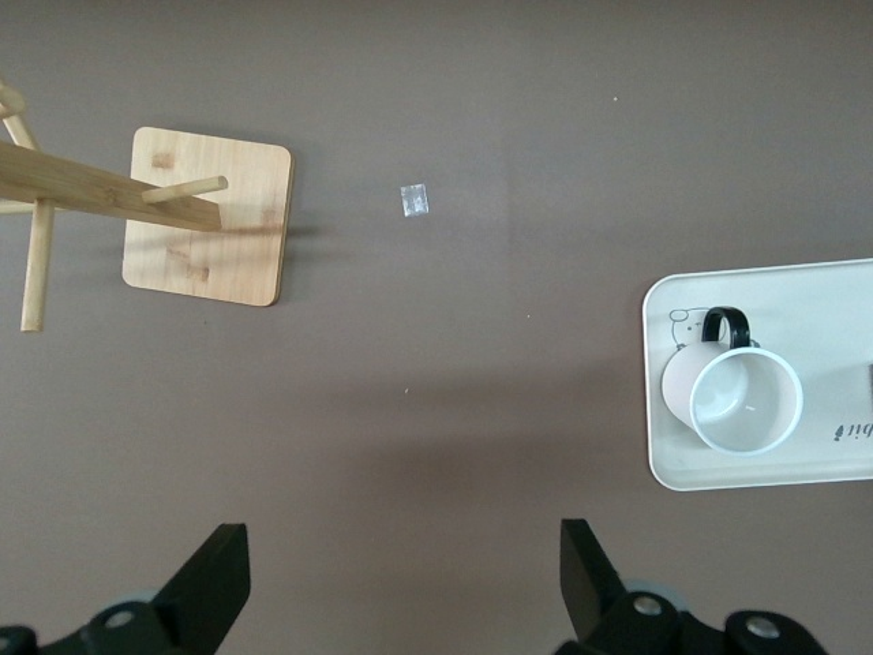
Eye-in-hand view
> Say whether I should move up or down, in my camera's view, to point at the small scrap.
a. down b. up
b
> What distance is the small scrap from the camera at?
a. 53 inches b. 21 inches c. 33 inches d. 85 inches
b
